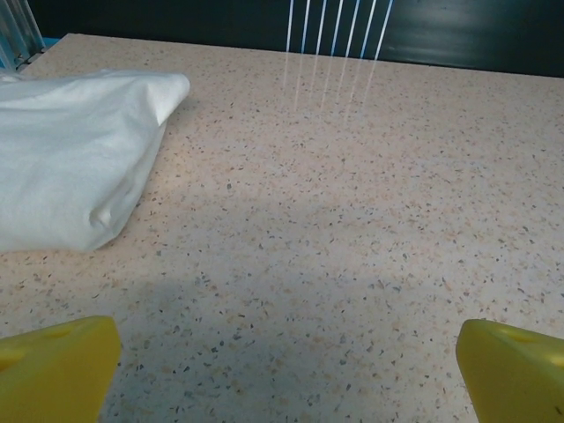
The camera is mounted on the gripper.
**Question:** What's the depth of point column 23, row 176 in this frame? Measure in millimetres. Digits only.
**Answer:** 167

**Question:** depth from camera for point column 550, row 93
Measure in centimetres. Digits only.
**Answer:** 39.3

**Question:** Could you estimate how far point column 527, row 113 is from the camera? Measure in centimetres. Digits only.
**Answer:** 35.7

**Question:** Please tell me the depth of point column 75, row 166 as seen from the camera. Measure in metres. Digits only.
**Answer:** 0.174

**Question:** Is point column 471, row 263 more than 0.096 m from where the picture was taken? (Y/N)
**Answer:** Y

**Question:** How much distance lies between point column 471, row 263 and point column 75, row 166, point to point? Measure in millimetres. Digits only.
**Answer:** 234

